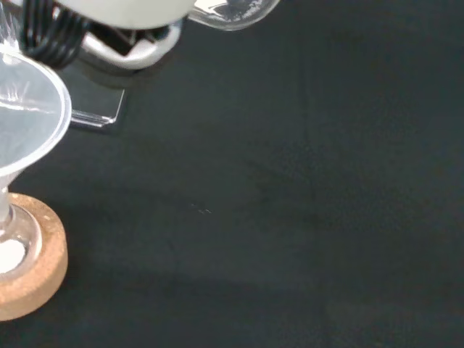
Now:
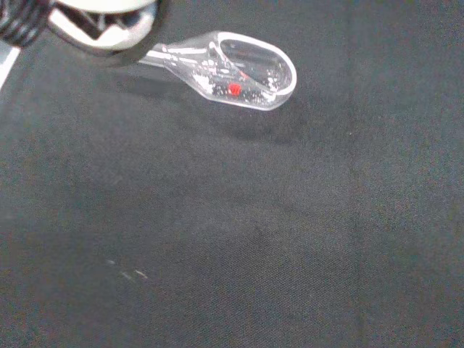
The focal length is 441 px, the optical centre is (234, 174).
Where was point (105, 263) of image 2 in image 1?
[189, 205]
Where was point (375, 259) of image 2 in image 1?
[325, 209]
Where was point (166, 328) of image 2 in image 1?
[225, 236]
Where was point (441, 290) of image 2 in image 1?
[357, 223]
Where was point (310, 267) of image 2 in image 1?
[293, 211]
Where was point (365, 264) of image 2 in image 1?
[320, 211]
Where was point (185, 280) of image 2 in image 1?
[232, 215]
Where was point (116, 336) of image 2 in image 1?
[201, 239]
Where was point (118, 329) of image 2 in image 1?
[202, 236]
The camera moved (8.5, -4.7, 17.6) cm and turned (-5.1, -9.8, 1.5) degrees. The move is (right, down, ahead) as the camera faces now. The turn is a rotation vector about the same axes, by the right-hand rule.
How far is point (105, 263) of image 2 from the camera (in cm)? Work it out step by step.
Match in image 1: (189, 205)
Lens distortion: small
With the camera's turn undone = (189, 205) rotated by (5.1, 9.8, -1.5) degrees = (265, 166)
Shift in x = 265 - 105 = 160 px
Pixels from centre = 265 - 234 = 31 px
Depth = (focal length * move right - pixels from centre * move ahead) / shift = (441 * 8.5 - 31 * 17.6) / 160 = (3748.5 - 545.6) / 160 = 3202.9 / 160 = 20.0 cm
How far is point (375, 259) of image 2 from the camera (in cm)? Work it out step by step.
Match in image 1: (325, 209)
Lens distortion: small
With the camera's turn undone = (325, 209) rotated by (5.1, 9.8, -1.5) degrees = (407, 167)
Shift in y = 167 - 259 = -92 px
Pixels from centre = 167 - 174 = -7 px
Depth = (focal length * move down - pixels from centre * move ahead) / shift = (441 * (-4.7) - (-7) * 17.6) / (-92) = (-2072.7 - (-123.2)) / (-92) = -1949.5 / (-92) = 21.2 cm
